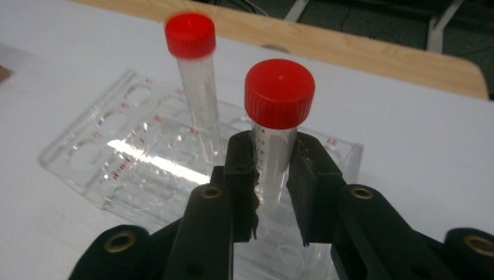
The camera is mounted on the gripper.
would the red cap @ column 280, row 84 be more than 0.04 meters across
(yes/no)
no
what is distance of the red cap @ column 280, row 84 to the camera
60 millimeters
